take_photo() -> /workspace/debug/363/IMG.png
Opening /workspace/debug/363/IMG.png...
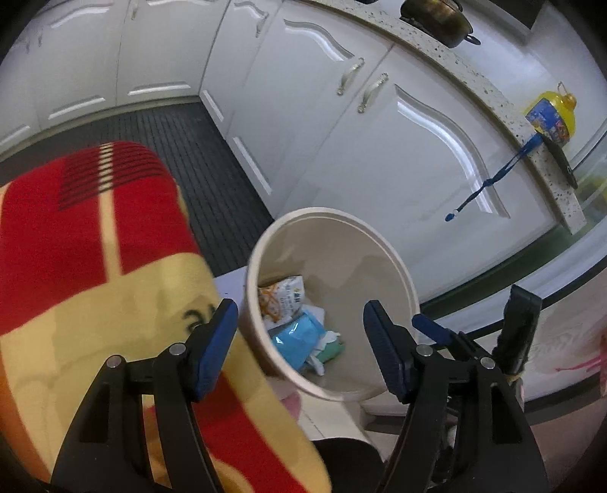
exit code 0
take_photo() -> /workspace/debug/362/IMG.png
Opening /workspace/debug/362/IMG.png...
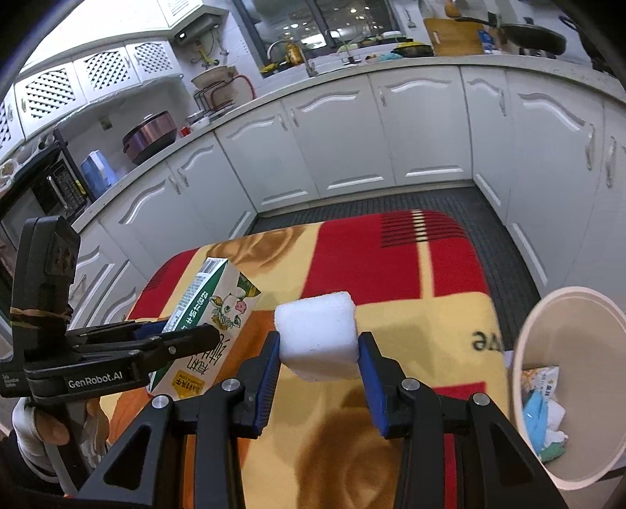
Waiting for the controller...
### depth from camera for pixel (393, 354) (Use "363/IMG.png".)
Somewhere near 0.075 metres.

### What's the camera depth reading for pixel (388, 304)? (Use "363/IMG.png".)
0.373 metres, roughly.

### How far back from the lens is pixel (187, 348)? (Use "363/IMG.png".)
Around 0.076 metres.

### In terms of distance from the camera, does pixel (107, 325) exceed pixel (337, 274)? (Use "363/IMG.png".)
no

